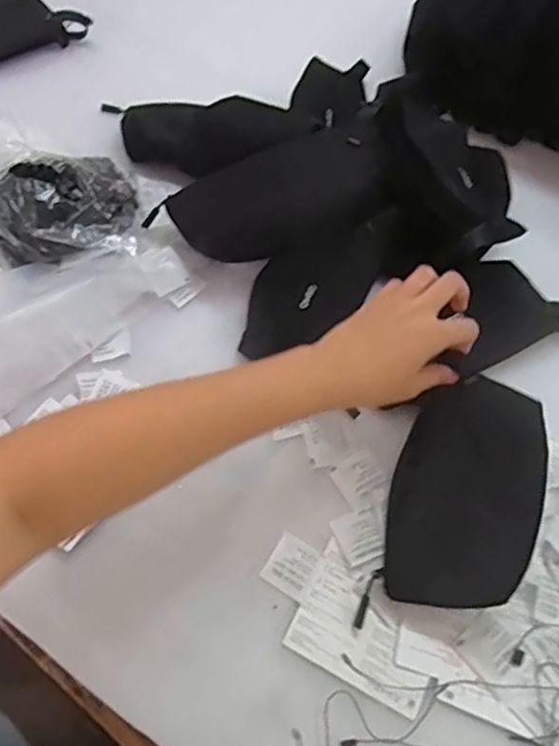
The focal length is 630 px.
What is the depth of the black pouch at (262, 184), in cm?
59.6
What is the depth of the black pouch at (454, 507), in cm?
47.6
